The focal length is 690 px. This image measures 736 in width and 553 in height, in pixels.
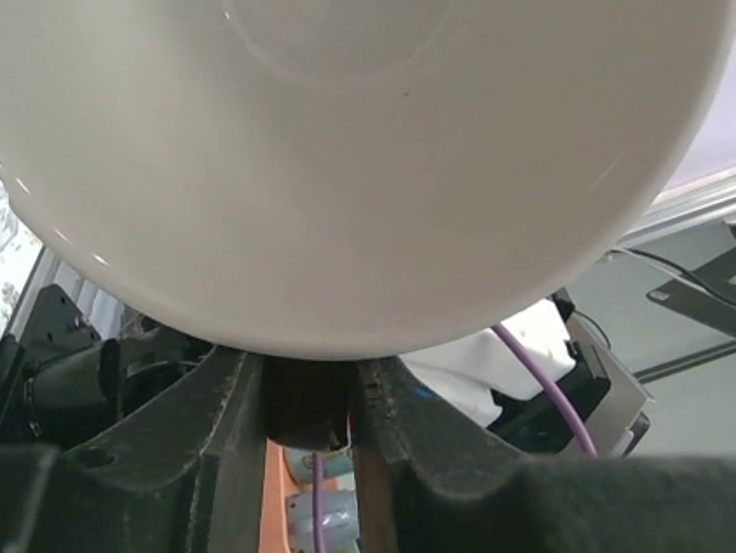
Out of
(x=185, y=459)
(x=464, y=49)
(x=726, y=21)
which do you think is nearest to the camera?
(x=185, y=459)

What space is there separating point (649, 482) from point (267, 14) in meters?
0.12

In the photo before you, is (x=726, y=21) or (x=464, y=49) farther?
(x=464, y=49)

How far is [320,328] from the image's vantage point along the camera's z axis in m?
0.11

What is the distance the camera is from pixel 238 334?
113mm

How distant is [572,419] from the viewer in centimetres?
46.9

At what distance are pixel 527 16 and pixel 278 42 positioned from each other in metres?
0.05

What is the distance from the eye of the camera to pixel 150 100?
0.417 feet

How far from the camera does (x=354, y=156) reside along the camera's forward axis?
0.13m

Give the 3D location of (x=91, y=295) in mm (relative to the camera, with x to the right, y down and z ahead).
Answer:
(-227, 16, 546)

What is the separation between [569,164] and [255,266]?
0.184ft

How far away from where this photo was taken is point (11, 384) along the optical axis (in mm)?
407

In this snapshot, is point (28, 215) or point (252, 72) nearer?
point (28, 215)

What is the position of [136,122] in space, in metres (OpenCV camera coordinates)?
(-0.044, -0.029, 0.125)

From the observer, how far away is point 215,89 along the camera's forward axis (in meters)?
0.13

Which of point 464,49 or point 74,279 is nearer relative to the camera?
point 464,49

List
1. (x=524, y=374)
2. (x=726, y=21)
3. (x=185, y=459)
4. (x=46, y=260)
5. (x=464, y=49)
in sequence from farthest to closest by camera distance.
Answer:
1. (x=46, y=260)
2. (x=524, y=374)
3. (x=464, y=49)
4. (x=726, y=21)
5. (x=185, y=459)

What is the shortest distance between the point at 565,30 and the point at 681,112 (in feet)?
0.08

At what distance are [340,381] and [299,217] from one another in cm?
3.1

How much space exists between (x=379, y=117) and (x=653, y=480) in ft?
0.35

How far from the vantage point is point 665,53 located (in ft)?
0.35

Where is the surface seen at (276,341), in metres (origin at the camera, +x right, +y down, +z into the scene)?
(-0.015, 0.011, 0.113)

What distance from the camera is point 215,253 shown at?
0.12 metres
